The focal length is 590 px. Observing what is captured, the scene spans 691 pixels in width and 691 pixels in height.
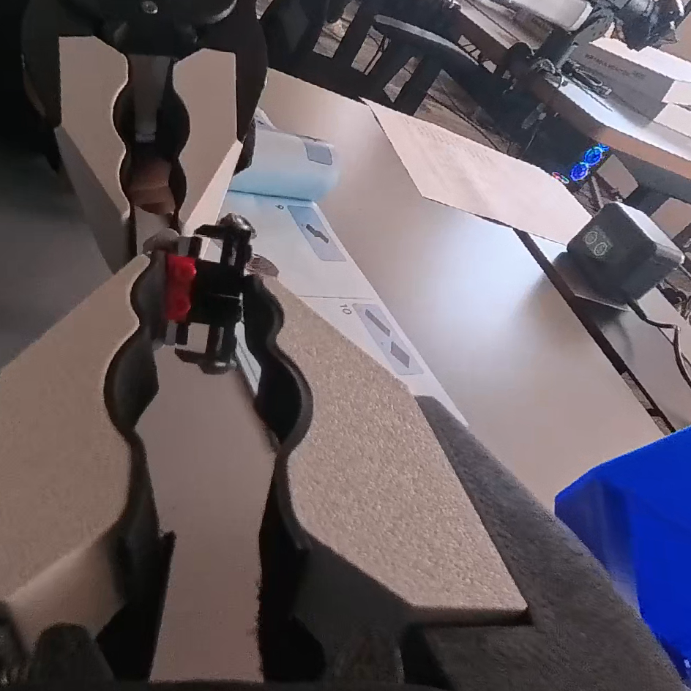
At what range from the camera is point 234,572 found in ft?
0.69

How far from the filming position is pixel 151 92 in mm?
234

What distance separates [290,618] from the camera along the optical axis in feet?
0.69

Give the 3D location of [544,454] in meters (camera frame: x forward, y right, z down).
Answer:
(0.367, 0.101, 0.059)

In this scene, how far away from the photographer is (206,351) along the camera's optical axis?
14.7cm

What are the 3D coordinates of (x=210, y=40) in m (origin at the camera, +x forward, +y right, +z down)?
(0.223, -0.057, -0.122)

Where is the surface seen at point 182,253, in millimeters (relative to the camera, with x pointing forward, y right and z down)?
(147, -45, -24)

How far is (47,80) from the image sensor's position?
191mm

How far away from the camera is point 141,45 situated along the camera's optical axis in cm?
21.9

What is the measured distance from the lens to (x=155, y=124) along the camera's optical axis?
0.24 metres

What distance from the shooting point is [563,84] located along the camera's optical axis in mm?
1333

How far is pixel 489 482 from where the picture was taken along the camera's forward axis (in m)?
0.09
